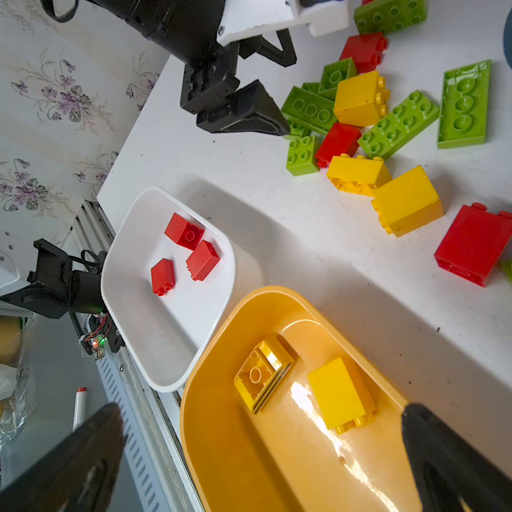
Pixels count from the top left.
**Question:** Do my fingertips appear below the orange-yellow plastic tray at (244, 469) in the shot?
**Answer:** No

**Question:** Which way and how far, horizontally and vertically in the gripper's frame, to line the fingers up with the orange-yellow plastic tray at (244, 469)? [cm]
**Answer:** Left: 1.2 centimeters, then down: 18.8 centimeters

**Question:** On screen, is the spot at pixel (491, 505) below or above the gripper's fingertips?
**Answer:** Below

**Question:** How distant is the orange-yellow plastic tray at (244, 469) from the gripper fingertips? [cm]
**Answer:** About 20.6 centimeters

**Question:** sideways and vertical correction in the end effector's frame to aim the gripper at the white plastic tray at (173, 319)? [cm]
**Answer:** Left: 11.5 centimeters, then down: 16.3 centimeters

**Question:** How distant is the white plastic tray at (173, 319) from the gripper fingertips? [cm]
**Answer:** About 32.1 centimeters

